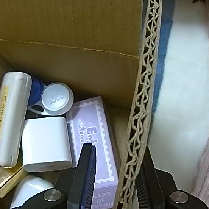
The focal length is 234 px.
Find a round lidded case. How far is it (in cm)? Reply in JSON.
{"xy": [55, 98], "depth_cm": 21.0}
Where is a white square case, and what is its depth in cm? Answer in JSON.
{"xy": [45, 143], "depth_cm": 19.0}
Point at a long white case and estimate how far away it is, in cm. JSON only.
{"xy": [9, 119], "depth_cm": 18.6}
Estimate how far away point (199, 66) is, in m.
0.250
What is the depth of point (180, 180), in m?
0.200
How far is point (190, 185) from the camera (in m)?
0.195
